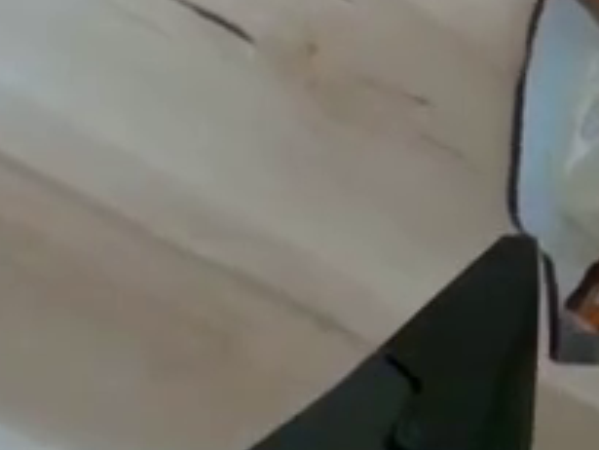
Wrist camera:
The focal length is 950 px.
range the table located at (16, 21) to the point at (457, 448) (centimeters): 9.8
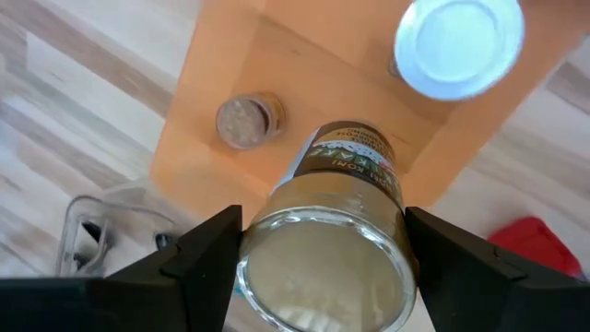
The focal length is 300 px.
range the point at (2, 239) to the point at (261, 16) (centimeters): 55.3
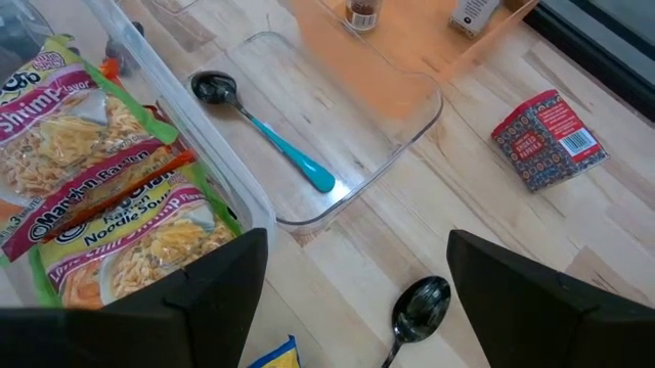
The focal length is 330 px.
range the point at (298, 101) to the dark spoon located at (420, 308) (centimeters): 24.8
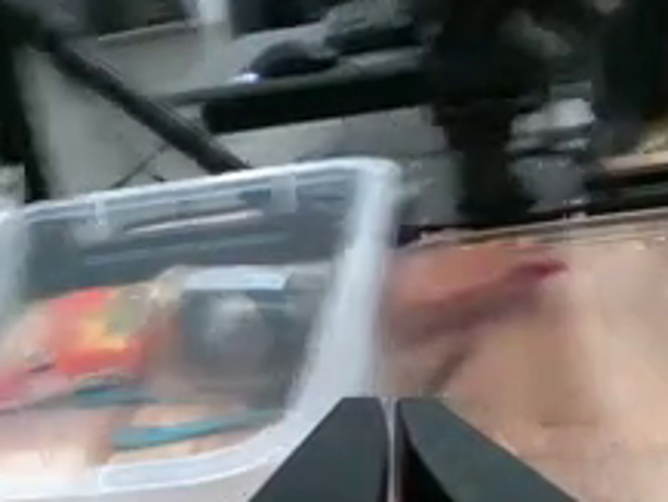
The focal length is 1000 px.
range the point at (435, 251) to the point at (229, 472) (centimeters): 54.7
